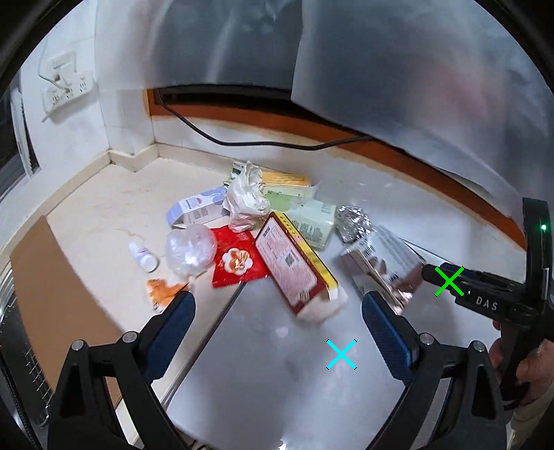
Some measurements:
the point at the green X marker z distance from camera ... 16.1 cm
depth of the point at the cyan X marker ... 20.8 cm
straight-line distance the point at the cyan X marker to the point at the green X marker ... 14.3 cm
